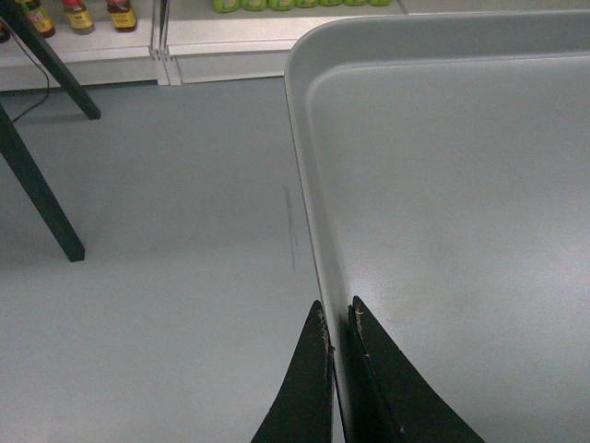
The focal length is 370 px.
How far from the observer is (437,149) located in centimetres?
13.6

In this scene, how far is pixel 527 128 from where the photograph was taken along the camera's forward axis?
145 millimetres

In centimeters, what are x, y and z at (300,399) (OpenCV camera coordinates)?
(0.0, 3.1, 6.6)

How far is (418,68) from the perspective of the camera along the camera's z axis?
157 mm

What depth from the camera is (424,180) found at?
128mm

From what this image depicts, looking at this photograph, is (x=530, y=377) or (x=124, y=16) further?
(x=124, y=16)

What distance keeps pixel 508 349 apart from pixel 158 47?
56.28 inches

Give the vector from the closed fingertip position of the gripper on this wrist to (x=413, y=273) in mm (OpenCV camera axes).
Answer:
(24, -9, 9)

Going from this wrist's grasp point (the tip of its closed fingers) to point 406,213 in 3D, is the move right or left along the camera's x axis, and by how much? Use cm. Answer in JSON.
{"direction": "right", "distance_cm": 2.5}

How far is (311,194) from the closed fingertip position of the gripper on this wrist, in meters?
0.039

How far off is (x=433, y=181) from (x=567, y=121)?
2.78 inches

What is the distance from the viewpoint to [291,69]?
5.61 inches

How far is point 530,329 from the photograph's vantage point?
101mm

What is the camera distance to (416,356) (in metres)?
0.097

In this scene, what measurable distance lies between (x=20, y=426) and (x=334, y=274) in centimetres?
102.0

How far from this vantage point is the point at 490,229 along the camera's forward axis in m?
0.118

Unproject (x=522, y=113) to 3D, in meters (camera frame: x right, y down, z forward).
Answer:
(0.089, -0.046, 0.149)

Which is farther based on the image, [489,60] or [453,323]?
[489,60]

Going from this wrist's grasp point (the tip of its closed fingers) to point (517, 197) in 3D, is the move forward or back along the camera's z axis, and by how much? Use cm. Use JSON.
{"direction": "forward", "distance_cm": 2.6}

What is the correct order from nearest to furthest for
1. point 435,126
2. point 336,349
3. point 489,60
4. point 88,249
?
point 336,349
point 435,126
point 489,60
point 88,249

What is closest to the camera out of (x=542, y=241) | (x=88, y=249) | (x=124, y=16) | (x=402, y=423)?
(x=402, y=423)

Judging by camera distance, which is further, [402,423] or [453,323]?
[453,323]

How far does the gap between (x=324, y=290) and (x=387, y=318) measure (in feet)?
0.071

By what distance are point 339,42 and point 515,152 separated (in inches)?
3.17

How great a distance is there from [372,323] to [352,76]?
11.0 cm

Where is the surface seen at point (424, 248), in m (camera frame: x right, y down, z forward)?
(0.038, 0.006, 0.114)

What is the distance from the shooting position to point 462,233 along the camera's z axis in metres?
0.117
